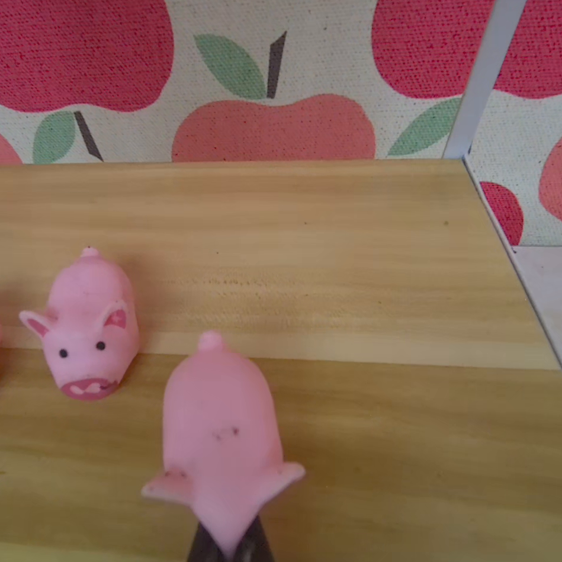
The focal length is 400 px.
I'm curious how wide the pink pig at (85, 328) is. Give it in millimetres. Reply in plain English. -> 37 mm or so.
